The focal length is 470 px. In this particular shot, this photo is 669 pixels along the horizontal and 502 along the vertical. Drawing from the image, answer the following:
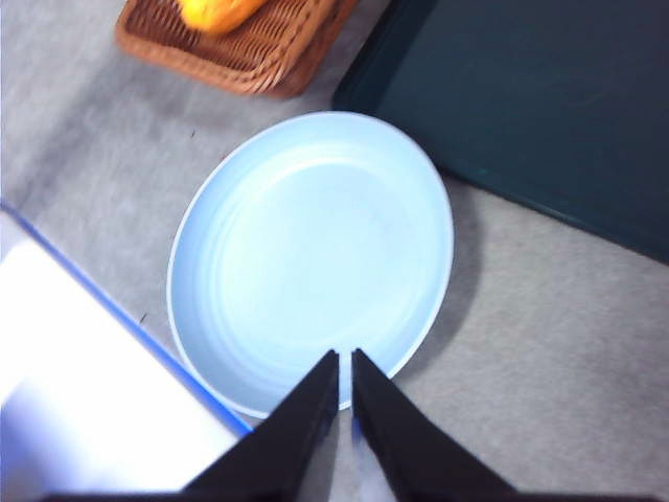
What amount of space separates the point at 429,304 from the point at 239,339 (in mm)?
134

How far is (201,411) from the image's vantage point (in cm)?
31.5

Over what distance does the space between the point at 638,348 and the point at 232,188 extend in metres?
0.27

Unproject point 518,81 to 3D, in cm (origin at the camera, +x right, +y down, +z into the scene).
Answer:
(10.8, -10.3, 29.0)

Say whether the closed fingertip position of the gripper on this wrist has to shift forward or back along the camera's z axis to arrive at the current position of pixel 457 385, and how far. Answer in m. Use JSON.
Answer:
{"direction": "forward", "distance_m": 0.131}

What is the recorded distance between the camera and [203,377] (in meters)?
0.29

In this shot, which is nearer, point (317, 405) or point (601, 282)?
point (317, 405)

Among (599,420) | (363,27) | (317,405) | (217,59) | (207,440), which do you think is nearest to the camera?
(317,405)

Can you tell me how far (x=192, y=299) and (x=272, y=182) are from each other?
0.10 metres

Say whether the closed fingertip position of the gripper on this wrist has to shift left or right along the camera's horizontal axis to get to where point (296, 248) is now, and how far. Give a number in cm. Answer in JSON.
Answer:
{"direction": "left", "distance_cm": 3.3}

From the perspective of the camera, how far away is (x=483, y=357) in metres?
0.25

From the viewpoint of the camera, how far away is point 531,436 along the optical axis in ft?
0.76

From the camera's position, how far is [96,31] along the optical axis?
52.0 centimetres

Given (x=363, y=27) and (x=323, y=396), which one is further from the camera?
(x=363, y=27)

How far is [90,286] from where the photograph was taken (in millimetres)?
397

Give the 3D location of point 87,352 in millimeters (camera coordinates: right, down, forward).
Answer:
(-200, 81, 371)

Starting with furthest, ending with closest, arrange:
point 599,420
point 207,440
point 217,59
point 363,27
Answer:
1. point 217,59
2. point 363,27
3. point 207,440
4. point 599,420

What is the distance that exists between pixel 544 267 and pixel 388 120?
0.14 meters

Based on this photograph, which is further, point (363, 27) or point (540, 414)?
point (363, 27)

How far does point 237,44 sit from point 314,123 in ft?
0.46

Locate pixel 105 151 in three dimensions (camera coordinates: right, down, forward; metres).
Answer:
(-0.224, -0.093, 0.446)

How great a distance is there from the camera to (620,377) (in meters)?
0.23

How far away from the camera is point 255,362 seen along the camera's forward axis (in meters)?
0.30

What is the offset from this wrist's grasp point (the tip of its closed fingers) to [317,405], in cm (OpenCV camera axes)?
(-0.6, 0.0, -3.4)

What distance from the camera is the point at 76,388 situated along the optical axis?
0.36 m

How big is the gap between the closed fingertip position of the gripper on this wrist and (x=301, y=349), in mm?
180

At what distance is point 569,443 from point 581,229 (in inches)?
4.25
